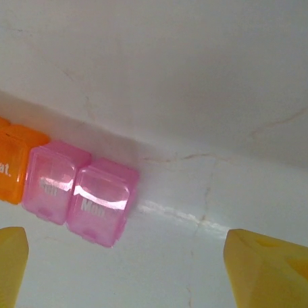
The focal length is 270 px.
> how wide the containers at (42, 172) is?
Approximately 0.027 m
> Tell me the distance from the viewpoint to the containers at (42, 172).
Approximately 0.139 m
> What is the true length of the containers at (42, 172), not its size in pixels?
Approximately 0.042 m
